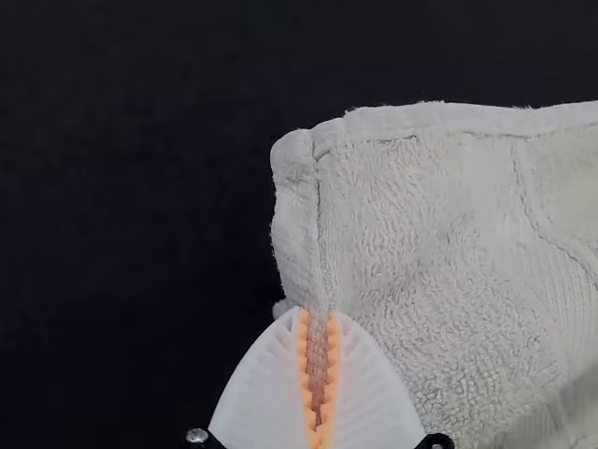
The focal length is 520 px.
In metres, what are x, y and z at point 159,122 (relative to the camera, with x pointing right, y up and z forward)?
(-0.059, 0.041, 0.176)

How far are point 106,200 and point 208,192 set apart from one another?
0.037 metres

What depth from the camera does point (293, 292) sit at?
0.129 m

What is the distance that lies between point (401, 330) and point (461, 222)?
3.8 centimetres

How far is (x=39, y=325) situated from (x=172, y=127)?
8.6cm

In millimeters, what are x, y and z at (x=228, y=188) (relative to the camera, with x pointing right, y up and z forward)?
(-32, 15, 173)

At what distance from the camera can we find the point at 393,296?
136mm

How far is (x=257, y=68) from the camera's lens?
0.622ft

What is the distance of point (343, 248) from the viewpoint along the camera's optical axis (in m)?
0.135

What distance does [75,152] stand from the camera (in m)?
0.167

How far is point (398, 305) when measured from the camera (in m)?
0.136

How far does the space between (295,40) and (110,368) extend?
143 millimetres

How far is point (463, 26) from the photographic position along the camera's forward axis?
216mm

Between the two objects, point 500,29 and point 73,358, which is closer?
point 73,358

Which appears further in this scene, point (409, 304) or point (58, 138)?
point (58, 138)

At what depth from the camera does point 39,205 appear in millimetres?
159

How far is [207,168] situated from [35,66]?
96 mm

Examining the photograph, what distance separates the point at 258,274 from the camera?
0.166 m

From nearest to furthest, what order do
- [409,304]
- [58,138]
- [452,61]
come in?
[409,304]
[58,138]
[452,61]

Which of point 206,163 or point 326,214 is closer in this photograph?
point 326,214

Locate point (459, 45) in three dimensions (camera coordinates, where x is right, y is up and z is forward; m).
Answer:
(0.062, 0.085, 0.211)

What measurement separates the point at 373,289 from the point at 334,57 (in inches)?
4.16

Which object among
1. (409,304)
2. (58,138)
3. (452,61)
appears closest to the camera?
(409,304)
